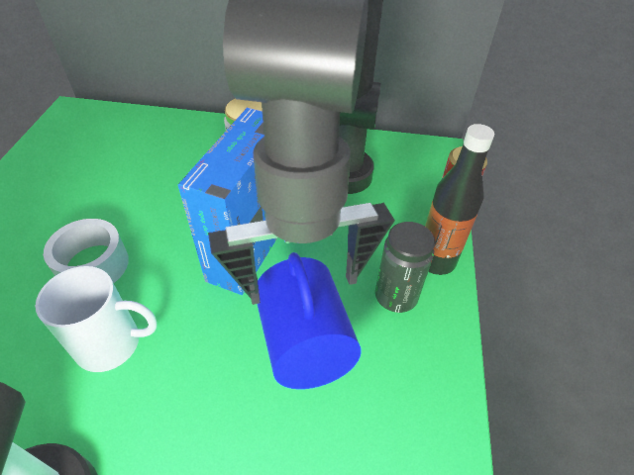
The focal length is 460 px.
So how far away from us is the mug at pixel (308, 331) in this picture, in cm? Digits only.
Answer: 41.1
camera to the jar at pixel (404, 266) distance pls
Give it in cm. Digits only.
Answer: 55.2
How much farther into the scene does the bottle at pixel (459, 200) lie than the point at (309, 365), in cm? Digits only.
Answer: 13.5
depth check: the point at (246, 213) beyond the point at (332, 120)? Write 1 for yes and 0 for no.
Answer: 1
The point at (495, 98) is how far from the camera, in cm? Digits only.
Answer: 214.1
